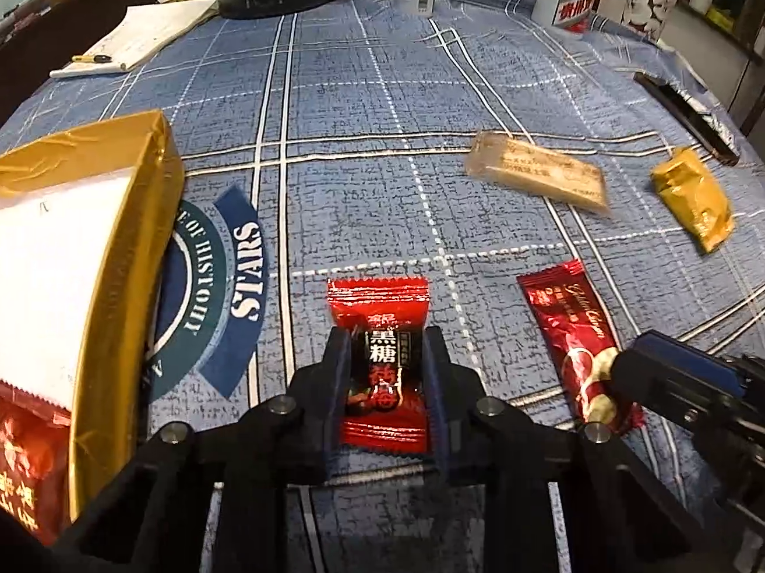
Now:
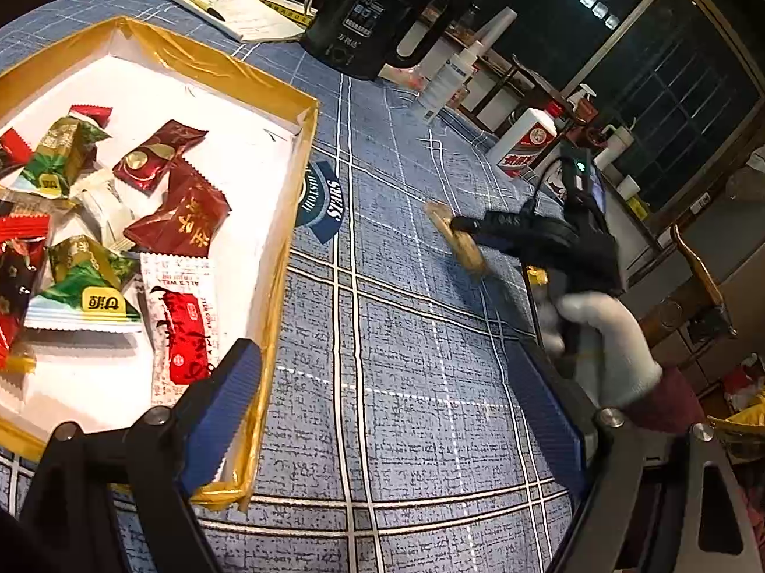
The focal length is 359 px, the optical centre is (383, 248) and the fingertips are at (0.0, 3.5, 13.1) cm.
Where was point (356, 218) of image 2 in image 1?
[294, 288]
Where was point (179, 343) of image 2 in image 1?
out of view
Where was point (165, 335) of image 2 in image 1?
out of view
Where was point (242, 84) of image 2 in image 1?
[80, 156]
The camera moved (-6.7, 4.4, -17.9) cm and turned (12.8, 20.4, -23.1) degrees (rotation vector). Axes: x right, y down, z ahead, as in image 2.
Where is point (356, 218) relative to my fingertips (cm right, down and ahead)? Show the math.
Same point in image 1: (294, 288)
Lens distortion: small
Without the rotation = (294, 288) rotated by (-12.8, -20.4, 23.1) degrees = (103, 309)
Disparity in x = 103 - 356 = -253 px
Pixels from centre = 103 - 383 = -280 px
Depth = (focal length * move right - pixels from centre * move ahead) / disparity = (359 * (-6.7) - (-280) * (-17.9)) / (-253) = (-2405.3 - 5012) / (-253) = -7417.3 / (-253) = 29.3 cm
Right of the camera = (x - centre x) * depth / focal length = (356 - 383) * 29.3 / 359 = -2.2 cm
Down from the camera = (y - centre y) * depth / focal length = (218 - 248) * 29.3 / 359 = -2.4 cm
From the fingertips = (right, down, depth) - fingertips = (-2.2, -2.4, 29.3) - (0.0, 3.5, 13.1) = (-2.2, -5.9, 16.2) cm
Between the fingers? no
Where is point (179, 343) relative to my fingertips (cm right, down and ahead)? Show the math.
Same point in image 1: out of view, so can't triangulate
Depth by eye ≈ 12.8 cm
Right of the camera ≈ -8.5 cm
Down from the camera ≈ 4.0 cm
From the fingertips = (right, down, depth) - fingertips = (-8.5, 4.0, 12.8) - (0.0, 3.5, 13.1) = (-8.5, 0.5, -0.3) cm
Between the fingers? no
